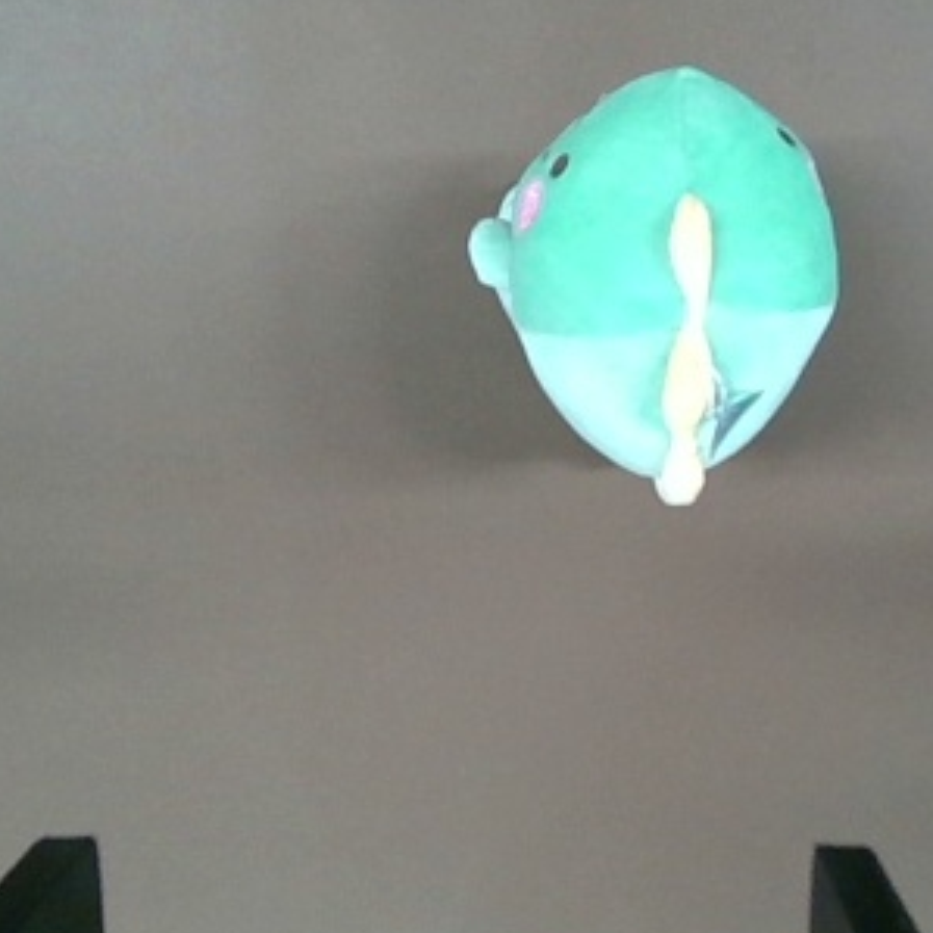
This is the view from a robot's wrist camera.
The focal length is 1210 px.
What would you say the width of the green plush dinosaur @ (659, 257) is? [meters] 0.105 m
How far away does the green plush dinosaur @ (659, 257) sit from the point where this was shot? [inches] 13.6 in
